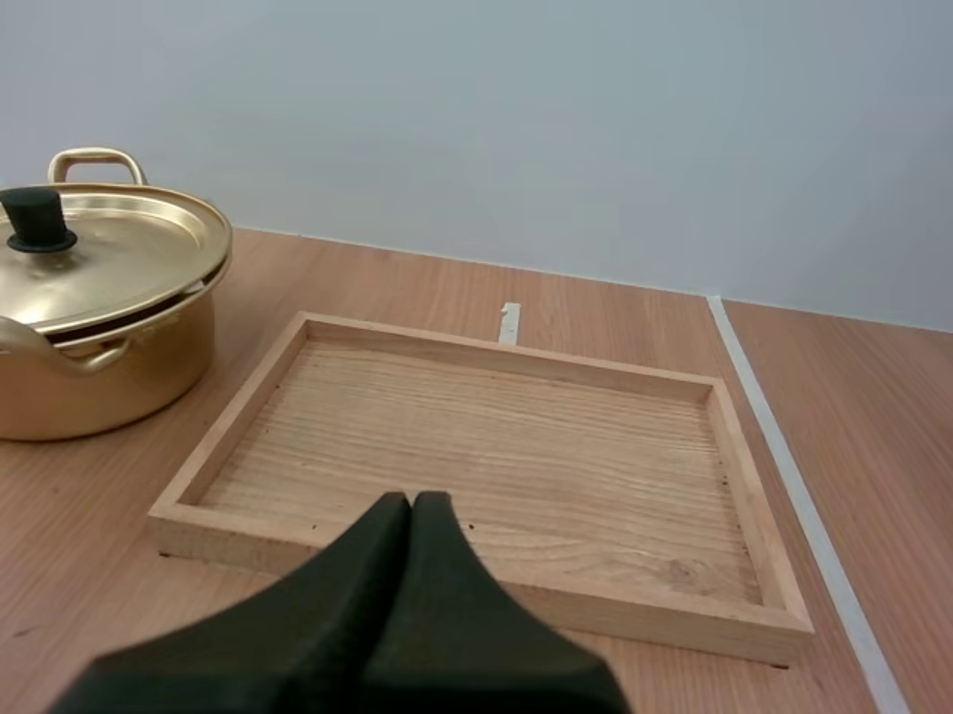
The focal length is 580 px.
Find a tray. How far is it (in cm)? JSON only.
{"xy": [492, 441], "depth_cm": 30.2}
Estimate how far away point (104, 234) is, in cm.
30.1
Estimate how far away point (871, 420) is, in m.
0.364
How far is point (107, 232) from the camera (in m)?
0.302
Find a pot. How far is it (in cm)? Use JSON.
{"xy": [90, 365], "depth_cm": 24.6}
